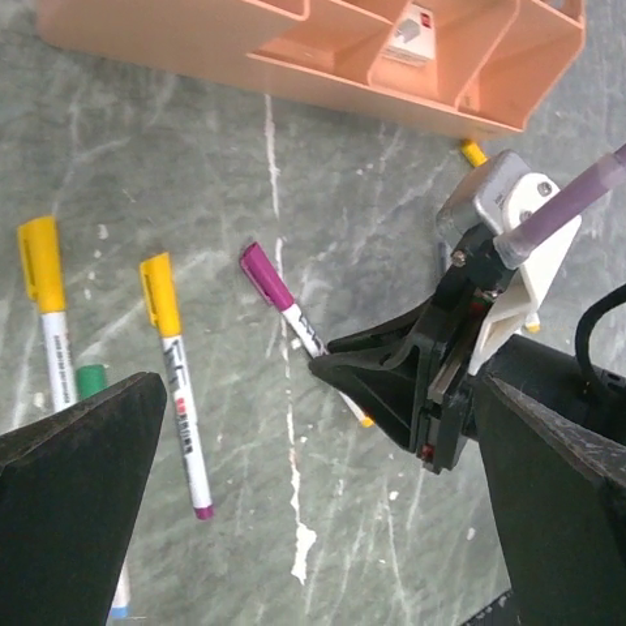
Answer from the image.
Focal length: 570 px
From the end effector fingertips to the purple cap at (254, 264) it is 17.6 centimeters.
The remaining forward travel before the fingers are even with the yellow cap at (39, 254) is 9.1 centimeters.
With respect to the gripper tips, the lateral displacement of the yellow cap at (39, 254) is 12.4 centimeters to the left.
